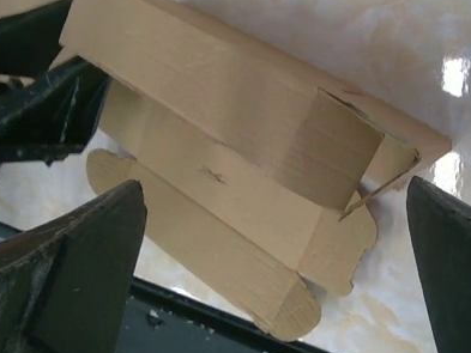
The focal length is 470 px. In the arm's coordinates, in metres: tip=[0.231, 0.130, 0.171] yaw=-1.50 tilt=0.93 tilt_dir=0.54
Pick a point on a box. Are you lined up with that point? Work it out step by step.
Box: at (245, 138)
Spot straight below the gripper: (366, 156)
Error right in the picture: about -0.056 m
Error up in the picture: about 0.007 m
Picture right, in the arm's axes = (cos(yaw), sin(yaw)) = (cos(-1.50), sin(-1.50)) = (0.071, -0.997)
Picture up, in the arm's axes = (-sin(yaw), cos(yaw)) = (0.997, 0.071)
Move = error right * picture right + error up * picture up = -0.056 * (0.071, -0.997) + 0.007 * (0.997, 0.071) = (0.003, 0.056) m
Target = tip + move = (0.231, 0.130) + (0.003, 0.056) = (0.234, 0.186) m
Length of the move = sqrt(0.003^2 + 0.056^2) = 0.056 m
Lined up (within 0.02 m)? 0.056 >= 0.02, so no
